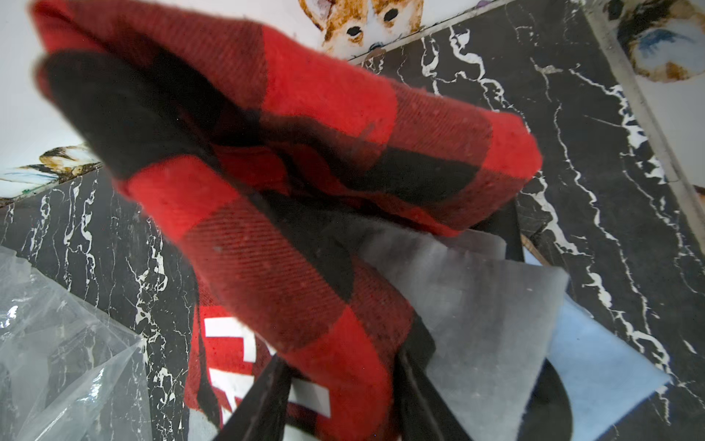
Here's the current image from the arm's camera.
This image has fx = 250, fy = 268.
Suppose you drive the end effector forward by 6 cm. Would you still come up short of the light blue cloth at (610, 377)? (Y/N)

N

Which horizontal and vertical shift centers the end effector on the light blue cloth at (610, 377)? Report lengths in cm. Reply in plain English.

The offset is 15.8 cm right and 5.2 cm down.

